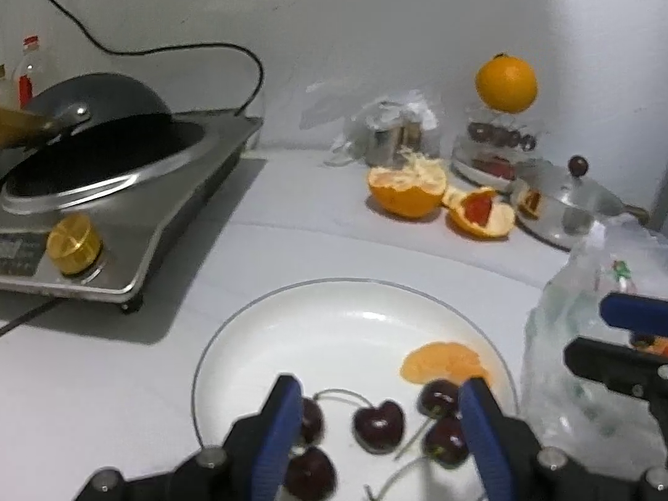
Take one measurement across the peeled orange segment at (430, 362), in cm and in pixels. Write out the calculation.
True span: about 5.1 cm
Edge pixels: (402, 364), (482, 361)
Span in the image = sqrt((482 - 402)^2 + (364 - 361)^2) = 80 px
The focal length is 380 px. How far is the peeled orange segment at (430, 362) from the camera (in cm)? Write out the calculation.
Depth = focal length * true span / span in the image = 380 * 5.1 / 80 = 24.2 cm
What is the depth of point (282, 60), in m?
0.529
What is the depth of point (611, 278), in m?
0.288
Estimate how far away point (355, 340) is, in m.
0.262
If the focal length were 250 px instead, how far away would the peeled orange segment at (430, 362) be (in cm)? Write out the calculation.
Depth = focal length * true span / span in the image = 250 * 5.1 / 80 = 15.9 cm
